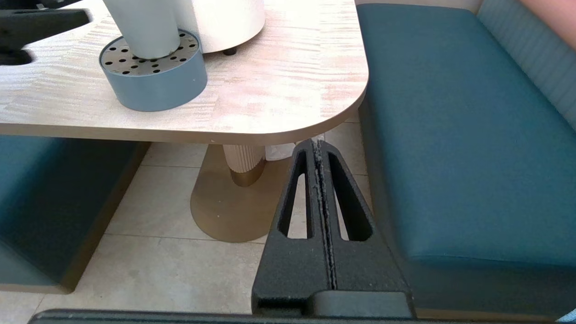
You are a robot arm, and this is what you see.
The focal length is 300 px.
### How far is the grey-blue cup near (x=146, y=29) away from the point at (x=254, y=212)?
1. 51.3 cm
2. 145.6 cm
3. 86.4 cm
3

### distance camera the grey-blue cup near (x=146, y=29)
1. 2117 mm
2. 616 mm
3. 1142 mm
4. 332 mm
4

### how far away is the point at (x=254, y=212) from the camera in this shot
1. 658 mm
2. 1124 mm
2

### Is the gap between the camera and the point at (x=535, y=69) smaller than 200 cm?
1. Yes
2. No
1

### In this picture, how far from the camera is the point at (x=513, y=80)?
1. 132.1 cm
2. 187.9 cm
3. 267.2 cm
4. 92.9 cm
4

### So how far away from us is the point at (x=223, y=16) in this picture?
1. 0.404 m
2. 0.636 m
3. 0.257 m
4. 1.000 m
1

